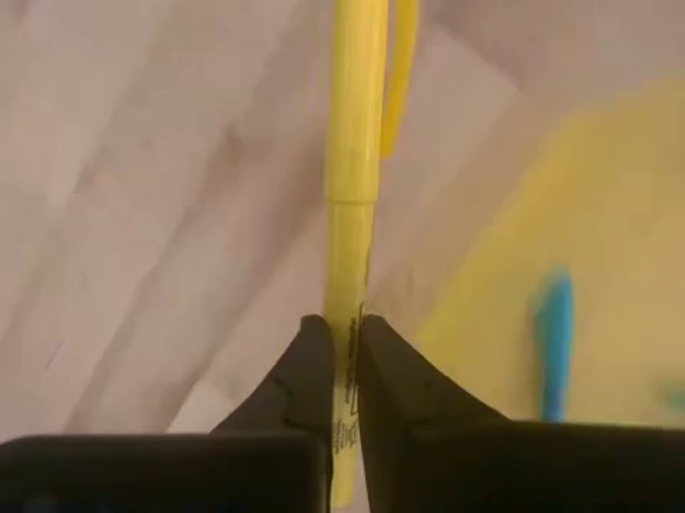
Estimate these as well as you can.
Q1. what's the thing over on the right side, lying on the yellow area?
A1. it's a blurry, slim light blue object that looks like a pen or marker.

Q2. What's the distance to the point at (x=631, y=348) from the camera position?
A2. ~23.2cm

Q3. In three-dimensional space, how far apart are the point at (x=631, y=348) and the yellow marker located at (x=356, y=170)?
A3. ~20.1cm

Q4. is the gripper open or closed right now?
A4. it's closed, with its fingers pinched around an object.

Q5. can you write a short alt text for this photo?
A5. a black gripper holds a yellow pen or marker upright in view above a wood-look surface, with a blurry yellow area to the right.

